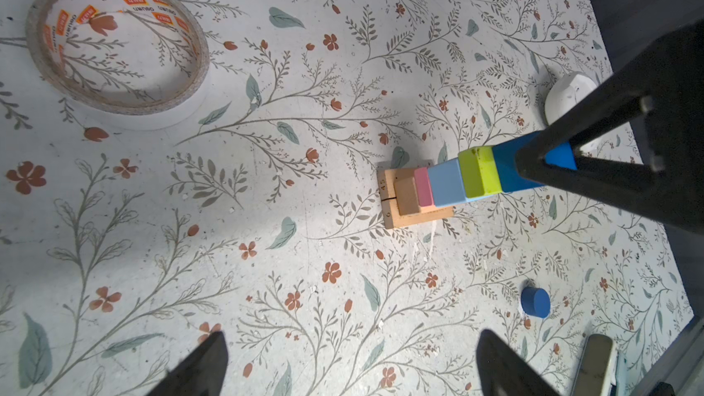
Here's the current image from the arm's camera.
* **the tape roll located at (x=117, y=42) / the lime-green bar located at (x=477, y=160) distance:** 25.4 centimeters
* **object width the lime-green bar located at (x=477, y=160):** 2.1 centimeters
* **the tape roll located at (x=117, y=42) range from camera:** 19.3 centimeters
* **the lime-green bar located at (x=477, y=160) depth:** 17.7 centimeters
